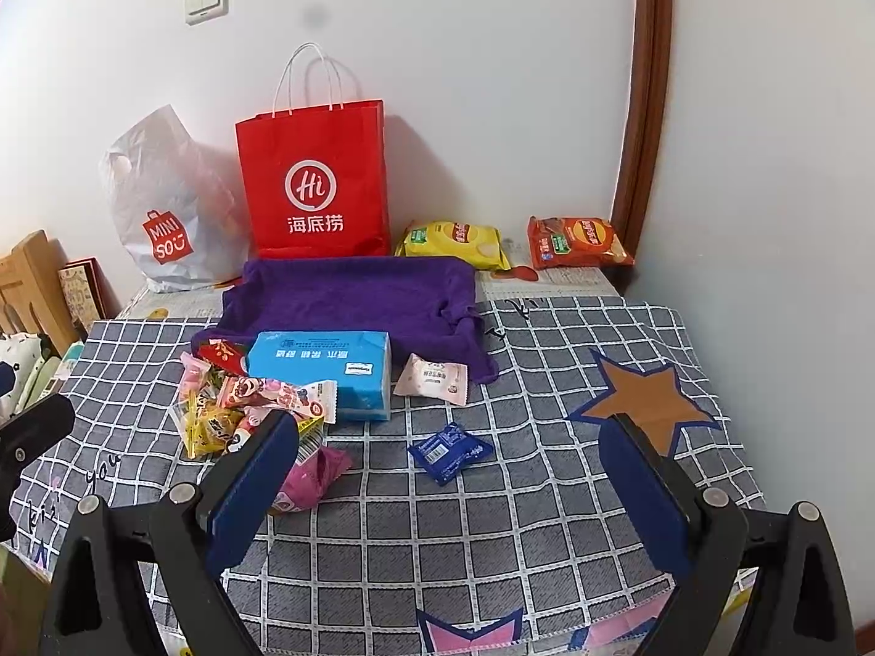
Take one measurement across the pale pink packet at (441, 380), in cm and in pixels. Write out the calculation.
Actual span ~ 7.4 cm
Endpoints: (402, 374), (467, 385)
Span in pixels = sqrt((467 - 402)**2 + (385 - 374)**2) = 66 px
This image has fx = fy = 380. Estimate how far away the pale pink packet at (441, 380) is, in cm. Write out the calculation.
Distance = focal length * actual span / span in pixels = 380 * 7.4 / 66 = 42.6 cm
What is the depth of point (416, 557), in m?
0.262
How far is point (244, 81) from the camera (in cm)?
51.2
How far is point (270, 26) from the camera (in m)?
0.460
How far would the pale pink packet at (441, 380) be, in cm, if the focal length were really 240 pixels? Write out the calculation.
Distance = focal length * actual span / span in pixels = 240 * 7.4 / 66 = 26.9 cm
